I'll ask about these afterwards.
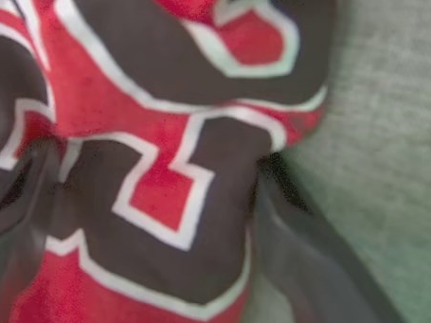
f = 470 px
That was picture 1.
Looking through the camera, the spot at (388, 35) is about 7.3 cm away.
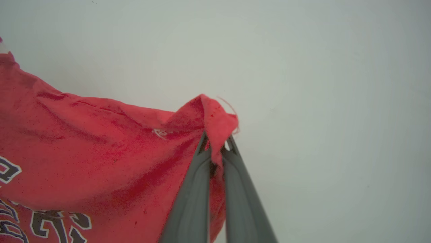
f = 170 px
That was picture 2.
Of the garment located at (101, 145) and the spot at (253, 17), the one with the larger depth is the spot at (253, 17).
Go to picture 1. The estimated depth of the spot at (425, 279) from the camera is 8.0 cm.
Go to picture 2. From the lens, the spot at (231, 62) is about 30.6 cm away.
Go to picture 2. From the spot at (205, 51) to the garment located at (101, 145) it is 23.3 cm.
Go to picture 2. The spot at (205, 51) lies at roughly 31.2 cm from the camera.
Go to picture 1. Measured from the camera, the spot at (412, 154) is 7.6 cm away.
